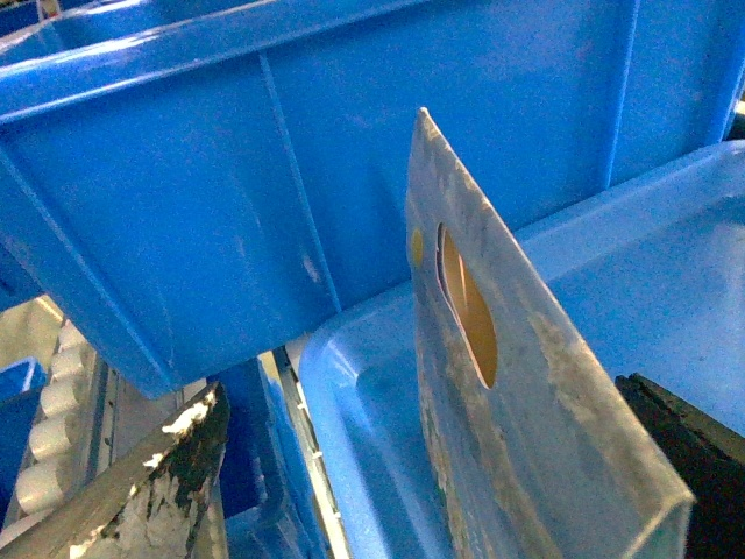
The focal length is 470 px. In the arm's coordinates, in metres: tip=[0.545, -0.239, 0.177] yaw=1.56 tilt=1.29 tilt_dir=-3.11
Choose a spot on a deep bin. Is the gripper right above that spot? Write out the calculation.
Deep bin: at (203, 181)
Spot straight below the gripper: (453, 517)
Error right in the image ≈ -0.087 m
Error up in the image ≈ 0.117 m
Image right, in the arm's axes = (cos(yaw), sin(yaw)) = (cos(1.56), sin(1.56)) = (0.011, 1.000)
Image up, in the arm's axes = (-sin(yaw), cos(yaw)) = (-1.000, 0.011)
Move = error right * image right + error up * image up = -0.087 * (0.011, 1.000) + 0.117 * (-1.000, 0.011) = (-0.118, -0.086) m
Target = tip + move = (0.545, -0.239) + (-0.118, -0.086) = (0.427, -0.325) m
Distance to move = sqrt((-0.118)^2 + (-0.086)^2) = 0.146 m
Lined up (within 0.02 m)? 0.146 >= 0.02, so no
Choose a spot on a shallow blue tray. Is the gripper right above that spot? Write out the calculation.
Shallow blue tray: at (643, 261)
Spot straight below the gripper: (453, 517)
Error right in the image ≈ 0.127 m
Error up in the image ≈ 0.152 m
Image right, in the arm's axes = (cos(yaw), sin(yaw)) = (cos(1.56), sin(1.56)) = (0.011, 1.000)
Image up, in the arm's axes = (-sin(yaw), cos(yaw)) = (-1.000, 0.011)
Move = error right * image right + error up * image up = 0.127 * (0.011, 1.000) + 0.152 * (-1.000, 0.011) = (-0.151, 0.129) m
Target = tip + move = (0.545, -0.239) + (-0.151, 0.129) = (0.394, -0.110) m
Distance to move = sqrt((-0.151)^2 + 0.129^2) = 0.199 m
Lined up (within 0.02 m)? 0.199 >= 0.02, so no
